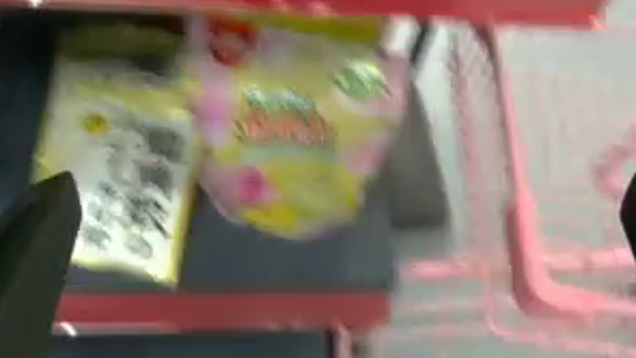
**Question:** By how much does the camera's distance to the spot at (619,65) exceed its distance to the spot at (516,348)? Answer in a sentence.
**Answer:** The range offset of the spot at (619,65) beyond the spot at (516,348) is 0.431 m.

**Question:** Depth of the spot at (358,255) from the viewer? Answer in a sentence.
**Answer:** As far as I can tell, the spot at (358,255) is 0.668 m from the camera.

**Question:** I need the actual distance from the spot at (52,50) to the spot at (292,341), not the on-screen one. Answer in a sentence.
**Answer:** In the real scene, the spot at (52,50) and the spot at (292,341) are separated by 0.531 m, point to point.

